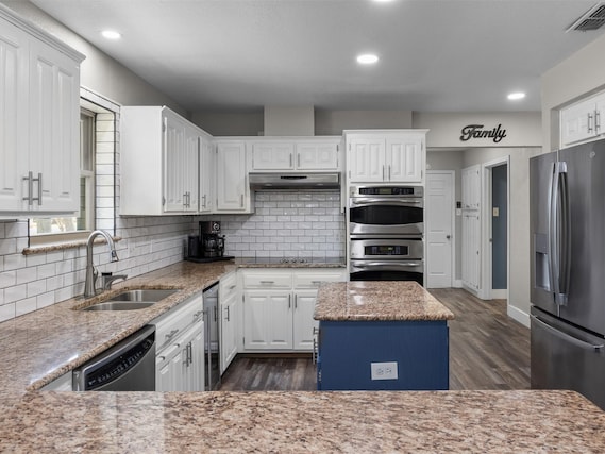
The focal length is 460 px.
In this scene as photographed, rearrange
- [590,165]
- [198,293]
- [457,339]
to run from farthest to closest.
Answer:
[457,339]
[198,293]
[590,165]

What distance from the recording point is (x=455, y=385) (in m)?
3.65

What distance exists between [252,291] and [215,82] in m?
1.93

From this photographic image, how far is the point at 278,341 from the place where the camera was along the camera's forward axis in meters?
4.36

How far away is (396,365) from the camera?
2236 mm

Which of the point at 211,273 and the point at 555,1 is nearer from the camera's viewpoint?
the point at 555,1

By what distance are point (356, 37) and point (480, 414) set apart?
2603 millimetres

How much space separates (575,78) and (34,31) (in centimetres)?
345

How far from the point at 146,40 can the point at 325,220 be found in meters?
2.63

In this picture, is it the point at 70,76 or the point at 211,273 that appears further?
the point at 211,273

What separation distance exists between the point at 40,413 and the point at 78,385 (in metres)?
0.62

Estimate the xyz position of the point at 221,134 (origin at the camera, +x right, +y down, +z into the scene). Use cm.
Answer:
(-91, -104, 518)

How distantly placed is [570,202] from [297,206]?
2877mm

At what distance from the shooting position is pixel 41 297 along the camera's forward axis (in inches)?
98.4

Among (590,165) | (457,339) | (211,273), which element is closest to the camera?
(590,165)

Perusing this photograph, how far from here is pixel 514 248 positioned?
5.73m

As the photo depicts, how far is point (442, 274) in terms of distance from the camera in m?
8.18

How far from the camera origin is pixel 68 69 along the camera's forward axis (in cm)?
213

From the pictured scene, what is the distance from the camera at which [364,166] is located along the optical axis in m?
4.37

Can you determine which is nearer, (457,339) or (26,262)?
(26,262)

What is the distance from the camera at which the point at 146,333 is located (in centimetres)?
218

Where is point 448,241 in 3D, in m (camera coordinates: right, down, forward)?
(2.62, 0.27, 8.12)

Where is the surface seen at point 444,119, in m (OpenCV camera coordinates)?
(1.65, -1.24, 5.23)
